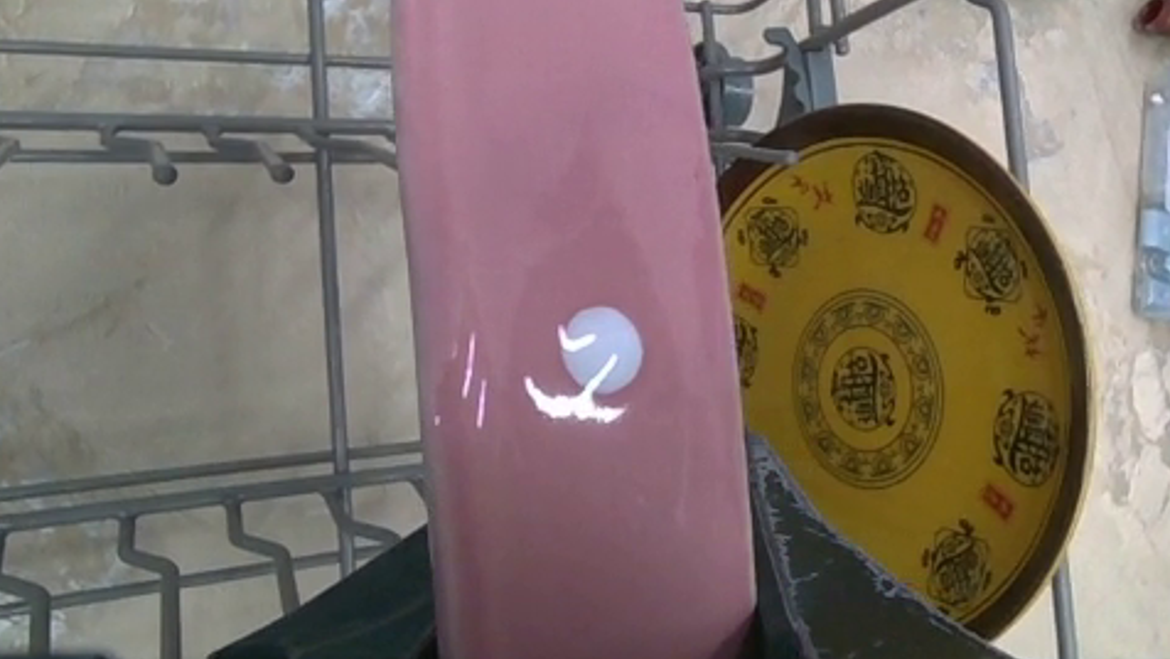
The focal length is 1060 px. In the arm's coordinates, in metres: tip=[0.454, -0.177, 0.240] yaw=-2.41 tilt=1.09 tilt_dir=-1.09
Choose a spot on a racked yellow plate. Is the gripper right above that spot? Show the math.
Racked yellow plate: pixel (903, 355)
Going straight down, the gripper lands at: (380, 466)
Error right in the image ≈ 0.113 m
Error up in the image ≈ 0.029 m
Image right, in the arm's axes = (cos(yaw), sin(yaw)) = (cos(-2.41), sin(-2.41)) = (-0.744, -0.668)
Image up, in the arm's axes = (-sin(yaw), cos(yaw)) = (0.668, -0.744)
Move = error right × image right + error up × image up = 0.113 × (-0.744, -0.668) + 0.029 × (0.668, -0.744) = (-0.065, -0.097) m
Goal = tip + move = (0.454, -0.177) + (-0.065, -0.097) = (0.389, -0.274) m
Length of the move = √((-0.065)² + (-0.097)²) = 0.117 m
Lined up (within 0.02 m)? 0.117 ≥ 0.02, so no
